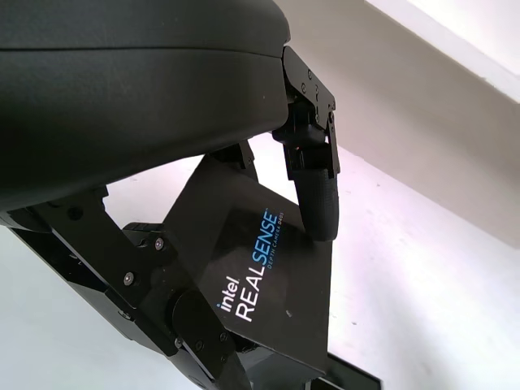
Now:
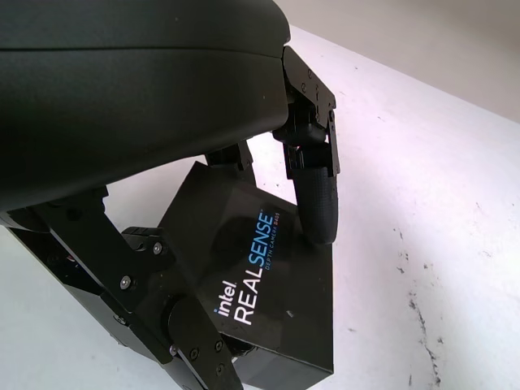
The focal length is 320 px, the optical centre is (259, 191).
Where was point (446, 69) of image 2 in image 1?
[455, 189]
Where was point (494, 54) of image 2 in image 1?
[495, 183]
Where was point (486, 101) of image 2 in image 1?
[488, 218]
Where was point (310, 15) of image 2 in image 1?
[346, 133]
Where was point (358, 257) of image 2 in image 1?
[402, 374]
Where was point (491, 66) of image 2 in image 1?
[493, 191]
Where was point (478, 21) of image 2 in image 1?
[483, 157]
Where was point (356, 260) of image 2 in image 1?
[401, 378]
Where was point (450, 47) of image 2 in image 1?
[460, 173]
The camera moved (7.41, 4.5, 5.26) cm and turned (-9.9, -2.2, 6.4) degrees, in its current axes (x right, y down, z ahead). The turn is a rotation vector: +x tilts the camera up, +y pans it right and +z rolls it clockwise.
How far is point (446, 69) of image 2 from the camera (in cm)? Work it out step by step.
Match in image 1: (455, 189)
Lens distortion: small
With the camera's turn undone = (455, 189) rotated by (9.9, 2.2, -6.4) degrees = (472, 109)
Parallax in y = 109 - 69 = 40 px
Pixels from centre = 109 - 191 = -82 px
Depth = (focal length * move down - pixels from centre * move ahead) / parallax = (320 * 4.5 - (-82) * 5.26) / 40 = (1440 - (-431.32)) / 40 = 1871.32 / 40 = 46.8 cm
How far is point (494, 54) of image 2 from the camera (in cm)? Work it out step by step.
Match in image 1: (495, 183)
Lens distortion: small
With the camera's turn undone = (495, 183) rotated by (9.9, 2.2, -6.4) degrees = (516, 97)
Parallax in y = 97 - 54 = 43 px
Pixels from centre = 97 - 191 = -94 px
Depth = (focal length * move down - pixels from centre * move ahead) / parallax = (320 * 4.5 - (-94) * 5.26) / 43 = (1440 - (-494.44)) / 43 = 1934.44 / 43 = 45.0 cm
